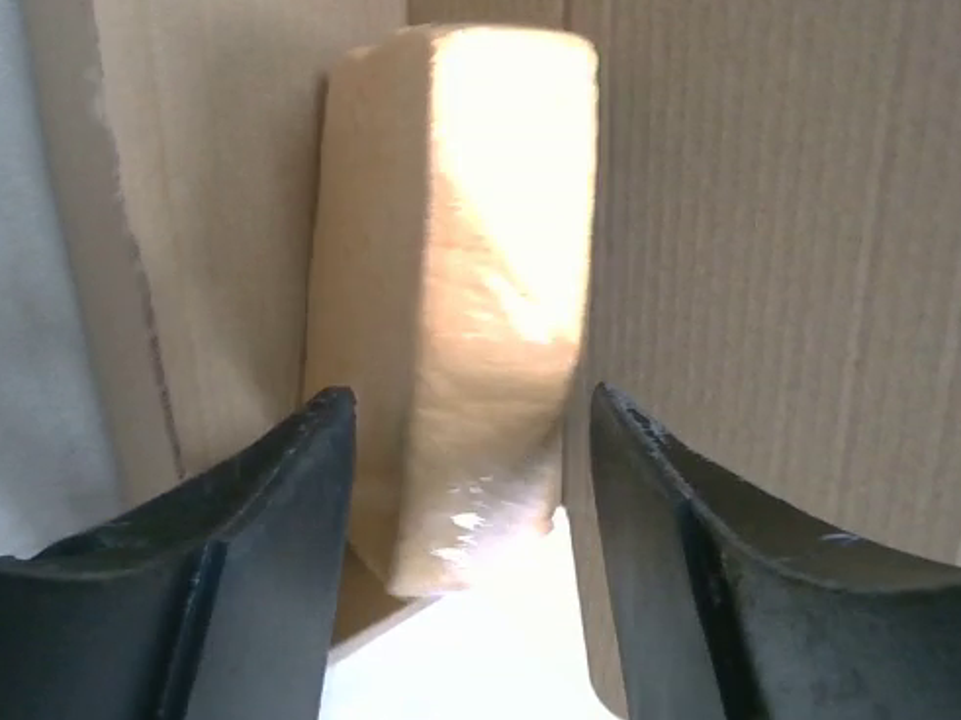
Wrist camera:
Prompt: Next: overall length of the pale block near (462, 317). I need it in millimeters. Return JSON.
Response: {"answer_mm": 107}

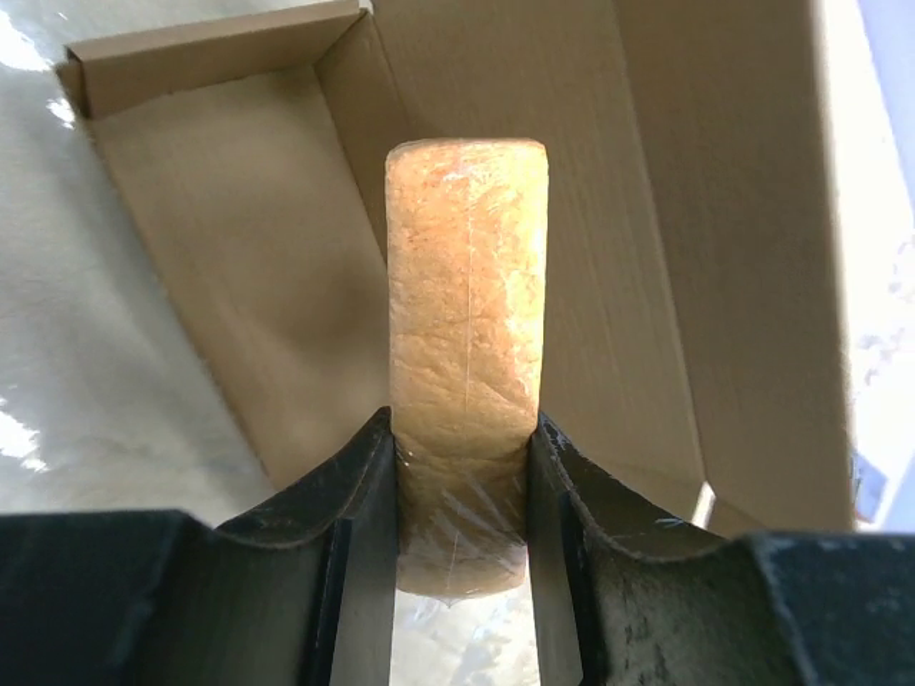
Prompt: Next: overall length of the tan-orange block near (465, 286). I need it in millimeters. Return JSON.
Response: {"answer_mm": 103}

